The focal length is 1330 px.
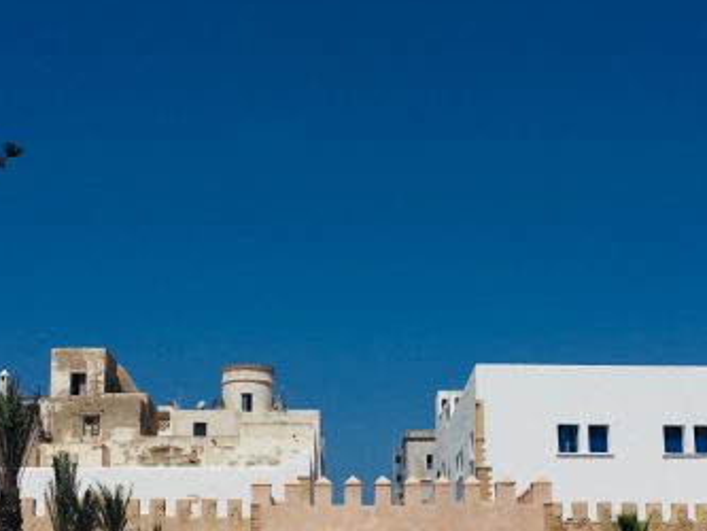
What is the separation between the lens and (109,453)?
57551 millimetres

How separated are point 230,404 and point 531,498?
117 ft

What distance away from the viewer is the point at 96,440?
198 feet

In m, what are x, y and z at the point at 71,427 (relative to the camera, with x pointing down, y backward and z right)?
(7.47, -60.88, -12.96)

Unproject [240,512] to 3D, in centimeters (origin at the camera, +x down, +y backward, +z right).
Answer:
(783, -4179, -356)

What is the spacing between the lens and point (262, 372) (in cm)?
7608

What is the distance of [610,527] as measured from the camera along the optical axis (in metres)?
41.9

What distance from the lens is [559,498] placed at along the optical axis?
47104 mm

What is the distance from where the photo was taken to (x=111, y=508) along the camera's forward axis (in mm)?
37247

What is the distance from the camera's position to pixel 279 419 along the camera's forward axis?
64040mm

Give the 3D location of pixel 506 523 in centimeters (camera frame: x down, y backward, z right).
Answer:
(795, -4065, 470)

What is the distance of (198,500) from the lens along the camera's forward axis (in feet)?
138

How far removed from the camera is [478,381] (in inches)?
1925
